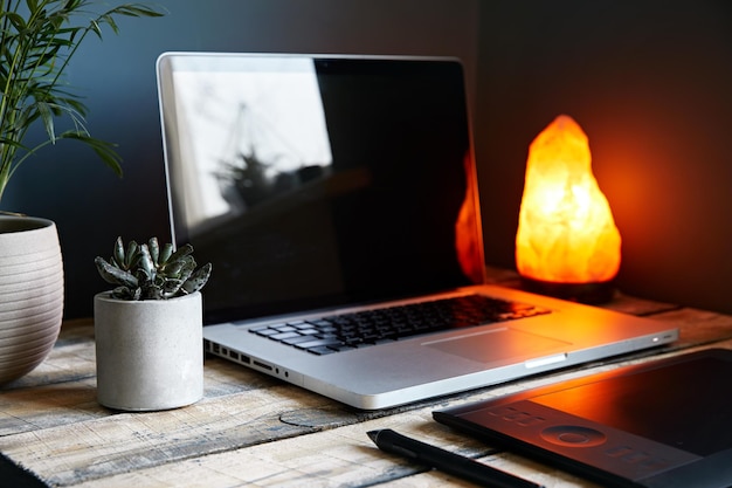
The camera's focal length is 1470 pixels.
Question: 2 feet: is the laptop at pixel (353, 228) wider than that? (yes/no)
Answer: no

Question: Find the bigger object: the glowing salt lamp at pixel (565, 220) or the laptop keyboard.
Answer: laptop keyboard

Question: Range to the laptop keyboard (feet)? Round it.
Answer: 4

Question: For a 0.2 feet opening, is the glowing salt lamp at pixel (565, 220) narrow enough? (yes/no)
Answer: no

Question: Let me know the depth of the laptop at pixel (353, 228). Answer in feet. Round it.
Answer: 4

